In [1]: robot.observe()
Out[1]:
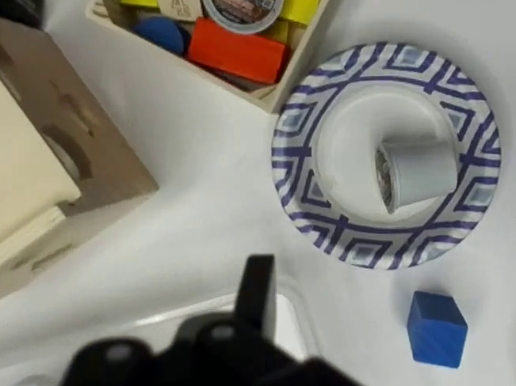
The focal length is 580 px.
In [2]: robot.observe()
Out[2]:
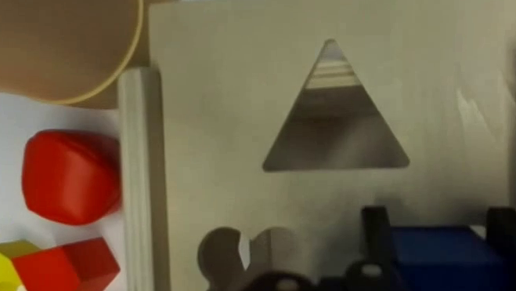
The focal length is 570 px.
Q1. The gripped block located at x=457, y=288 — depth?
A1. 13.9 centimeters or so.

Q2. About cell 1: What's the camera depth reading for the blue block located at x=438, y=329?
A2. I'd say 36.3 centimeters.

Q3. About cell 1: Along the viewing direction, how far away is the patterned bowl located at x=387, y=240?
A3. Estimated at 39.4 centimeters.

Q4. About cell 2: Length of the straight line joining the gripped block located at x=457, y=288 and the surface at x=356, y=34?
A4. I get 8.5 centimeters.

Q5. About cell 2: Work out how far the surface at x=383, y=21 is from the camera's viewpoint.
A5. Close to 17.9 centimeters.

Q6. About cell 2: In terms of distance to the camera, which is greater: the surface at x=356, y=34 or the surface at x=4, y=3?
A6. That would be the surface at x=4, y=3.

